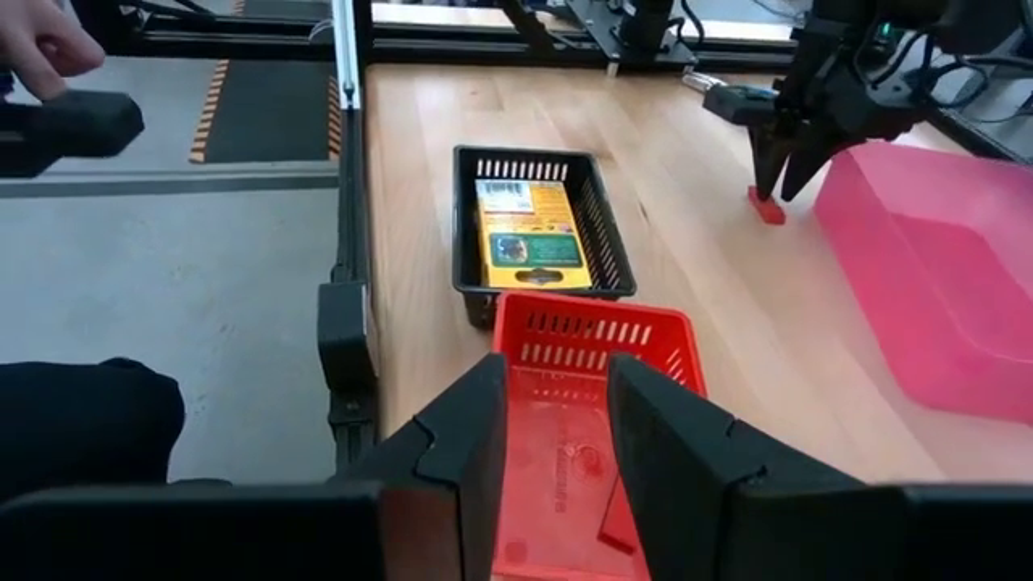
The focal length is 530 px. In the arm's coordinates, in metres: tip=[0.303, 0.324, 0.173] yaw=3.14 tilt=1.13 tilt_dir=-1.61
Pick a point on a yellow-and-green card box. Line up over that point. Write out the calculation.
Yellow-and-green card box: at (530, 229)
Spot straight below the gripper: below the image
Gap right in the image ~ 0.014 m
Gap up in the image ~ 0.231 m
Image right, in the arm's axes = (cos(yaw), sin(yaw)) = (cos(3.14), sin(3.14)) = (-1.000, 0.002)
Image up, in the arm's axes = (-sin(yaw), cos(yaw)) = (-0.002, -1.000)
Move = gap right * image right + gap up * image up = 0.014 * (-1.000, 0.002) + 0.231 * (-0.002, -1.000) = (-0.014, -0.231) m
Target = tip + move = (0.303, 0.324) + (-0.014, -0.231) = (0.289, 0.093) m
Length of the move = sqrt((-0.014)**2 + (-0.231)**2) = 0.231 m
Lined up already (within 0.02 m)? 0.231 >= 0.02, so no
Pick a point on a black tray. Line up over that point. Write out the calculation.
Black tray: at (601, 226)
Spot straight below the gripper: below the image
Gap right in the image ~ 0.065 m
Gap up in the image ~ 0.231 m
Image right, in the arm's axes = (cos(yaw), sin(yaw)) = (cos(3.14), sin(3.14)) = (-1.000, 0.002)
Image up, in the arm's axes = (-sin(yaw), cos(yaw)) = (-0.002, -1.000)
Move = gap right * image right + gap up * image up = 0.065 * (-1.000, 0.002) + 0.231 * (-0.002, -1.000) = (-0.065, -0.231) m
Target = tip + move = (0.303, 0.324) + (-0.065, -0.231) = (0.238, 0.093) m
Length of the move = sqrt((-0.065)**2 + (-0.231)**2) = 0.240 m
Lined up already (within 0.02 m)? 0.240 >= 0.02, so no
